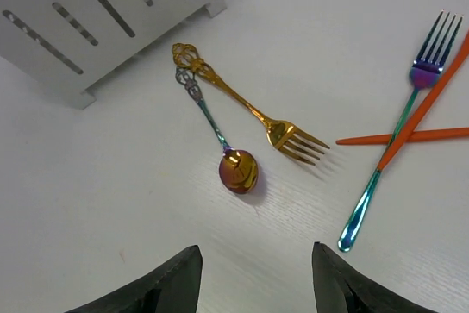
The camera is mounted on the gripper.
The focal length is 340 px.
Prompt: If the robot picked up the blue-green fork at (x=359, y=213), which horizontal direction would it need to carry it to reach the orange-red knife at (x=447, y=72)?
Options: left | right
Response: right

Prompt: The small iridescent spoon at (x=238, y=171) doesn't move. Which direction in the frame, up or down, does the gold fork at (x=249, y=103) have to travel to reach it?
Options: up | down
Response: down

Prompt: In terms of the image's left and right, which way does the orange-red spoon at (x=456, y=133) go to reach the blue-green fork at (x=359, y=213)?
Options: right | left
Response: left

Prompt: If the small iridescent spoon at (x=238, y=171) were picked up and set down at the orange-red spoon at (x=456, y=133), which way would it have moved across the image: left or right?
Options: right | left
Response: right

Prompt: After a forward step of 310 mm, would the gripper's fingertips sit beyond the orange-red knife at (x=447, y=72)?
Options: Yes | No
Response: Yes

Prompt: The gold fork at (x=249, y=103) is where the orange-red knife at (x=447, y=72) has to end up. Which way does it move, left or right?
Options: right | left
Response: left

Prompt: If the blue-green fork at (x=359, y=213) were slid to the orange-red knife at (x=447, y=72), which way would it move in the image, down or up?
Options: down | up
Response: up

